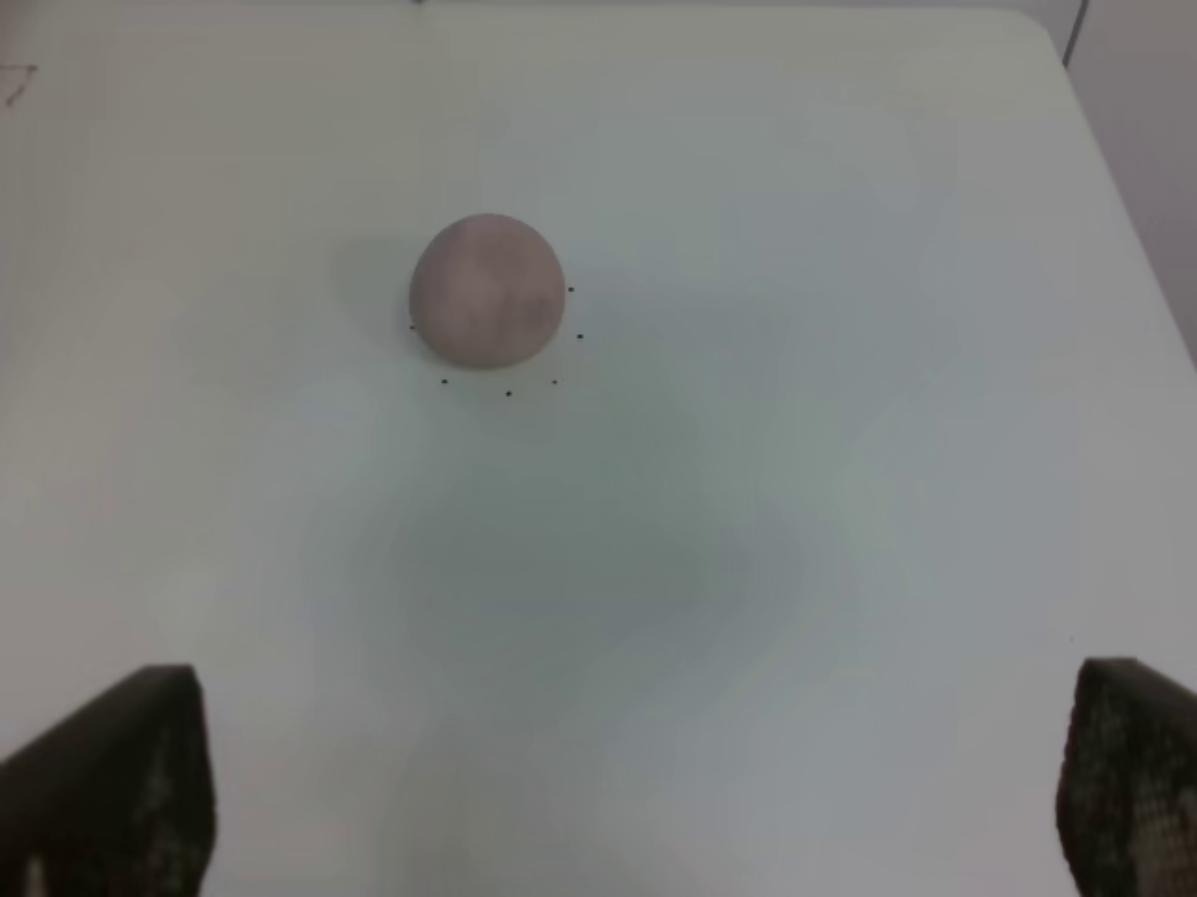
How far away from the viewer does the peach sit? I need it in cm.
46.3 cm
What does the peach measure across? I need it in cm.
6.5 cm
